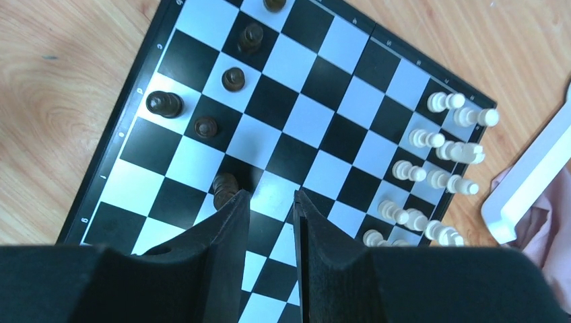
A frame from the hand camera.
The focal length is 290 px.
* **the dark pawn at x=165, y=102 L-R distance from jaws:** left: 5.8 centimeters
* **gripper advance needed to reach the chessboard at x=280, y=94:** 9.2 centimeters
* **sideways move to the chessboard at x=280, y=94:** right: 0.4 centimeters
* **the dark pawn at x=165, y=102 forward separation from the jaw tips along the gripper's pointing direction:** 4.2 centimeters
